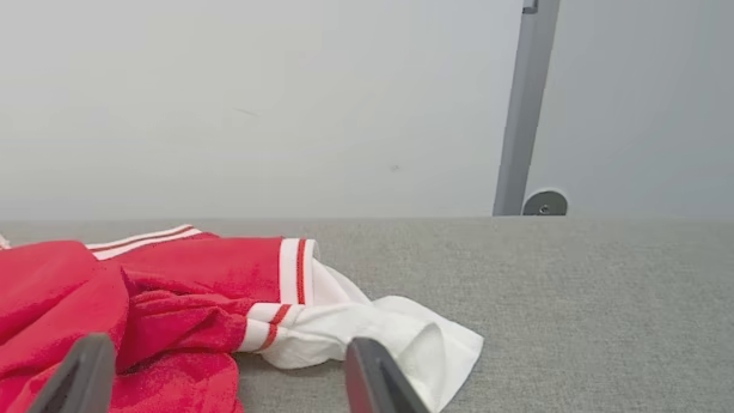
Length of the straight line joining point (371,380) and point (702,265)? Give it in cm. 34.9
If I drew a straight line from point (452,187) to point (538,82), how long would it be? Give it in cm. 12.3
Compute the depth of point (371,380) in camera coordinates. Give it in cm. 9.5
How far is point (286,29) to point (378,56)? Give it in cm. 9.0
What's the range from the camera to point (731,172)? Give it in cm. 68.3
